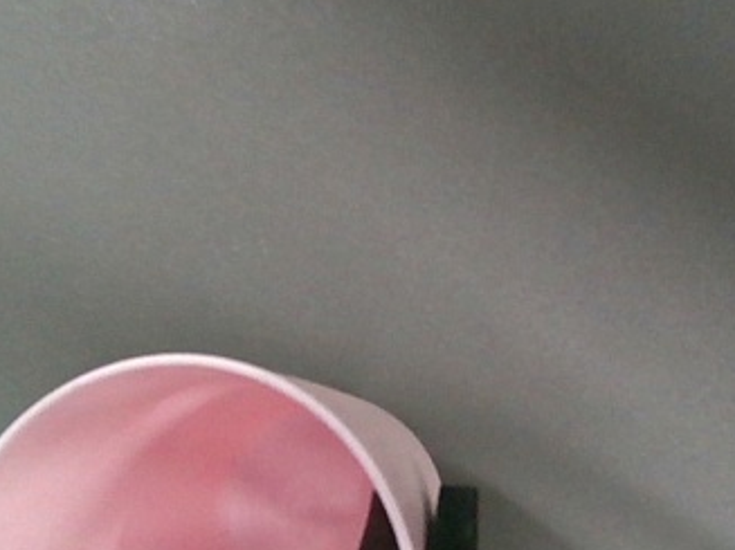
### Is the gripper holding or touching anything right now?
Its dark fingers are at the rim of a pink cup, one inside and one outside, and they appear to be gripping its wall.

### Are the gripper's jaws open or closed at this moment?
They look nearly closed, with only a narrow gap between the two dark fingers.

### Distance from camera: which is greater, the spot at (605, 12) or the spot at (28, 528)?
spot at (605, 12)

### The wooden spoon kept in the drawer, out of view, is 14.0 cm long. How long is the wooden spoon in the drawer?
The wooden spoon is 14.0 cm long.

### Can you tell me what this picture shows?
It is a slightly blurry close view of a pink cup in the lower left, with dark gripper fingers at its rim and a plain grey surface filling the rest.

